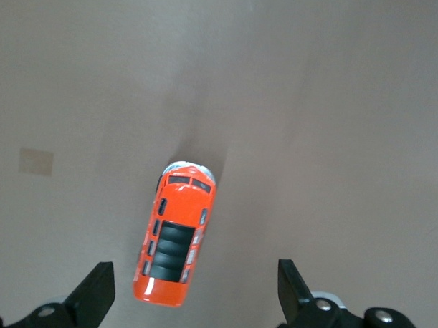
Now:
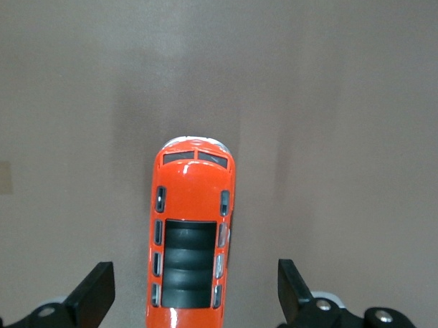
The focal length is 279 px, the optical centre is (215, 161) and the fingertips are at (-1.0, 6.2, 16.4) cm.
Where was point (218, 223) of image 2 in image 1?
[196, 229]
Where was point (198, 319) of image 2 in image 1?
[170, 285]
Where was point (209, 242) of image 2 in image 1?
[188, 240]
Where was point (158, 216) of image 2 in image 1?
[158, 217]
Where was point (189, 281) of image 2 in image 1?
[169, 263]
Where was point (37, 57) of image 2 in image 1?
[90, 84]
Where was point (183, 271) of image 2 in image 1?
[167, 255]
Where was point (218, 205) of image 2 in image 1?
[199, 217]
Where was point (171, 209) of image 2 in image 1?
[168, 214]
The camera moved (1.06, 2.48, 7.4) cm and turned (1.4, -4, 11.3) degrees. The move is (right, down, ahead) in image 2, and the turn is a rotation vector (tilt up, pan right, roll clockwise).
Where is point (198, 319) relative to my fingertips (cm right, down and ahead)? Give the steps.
Match in image 1: (170, 285)
Lens distortion: small
Without the rotation = (170, 285) rotated by (-1.4, 4, -11.3) degrees = (215, 297)
Shift in y = 297 − 319 = -22 px
Pixels from centre = 297 − 161 = 136 px
Depth = (focal length × move down − pixels from centre × move ahead) / shift = (279 × 2.48 − 136 × 7.4) / (-22) = (691.92 − 1006.4) / (-22) = -314.48 / (-22) = 14.3 cm
Right of the camera = (x − centre x) × depth / focal length = (198 − 215) × 14.3 / 279 = -0.9 cm
Down from the camera = (y − centre y) × depth / focal length = (319 − 161) × 14.3 / 279 = 8.1 cm
From the fingertips = (right, down, depth) − fingertips = (-0.9, 8.1, 14.3) − (-1.0, 6.2, 16.4) = (0.1, 1.9, -2.1) cm
Between the fingers? no
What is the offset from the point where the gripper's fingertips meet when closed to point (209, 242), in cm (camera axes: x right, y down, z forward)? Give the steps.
Match in image 1: (188, 240)
Lens distortion: small
Without the rotation = (188, 240) rotated by (-1.4, 4, -11.3) degrees = (224, 249)
Shift in x = 224 − 209 = 15 px
Pixels from centre = 224 − 215 = 9 px
Depth = (focal length × move right − pixels from centre × move ahead) / shift = (279 × 1.06 − 9 × 7.4) / 15 = (295.74 − 66.6) / 15 = 229.14 / 15 = 15.3 cm
Right of the camera = (x − centre x) × depth / focal length = (209 − 215) × 15.3 / 279 = -0.3 cm
Down from the camera = (y − centre y) × depth / focal length = (242 − 161) × 15.3 / 279 = 4.4 cm
From the fingertips = (right, down, depth) − fingertips = (-0.3, 4.4, 15.3) − (-1.0, 6.2, 16.4) = (0.7, -1.8, -1.1) cm
Between the fingers? no
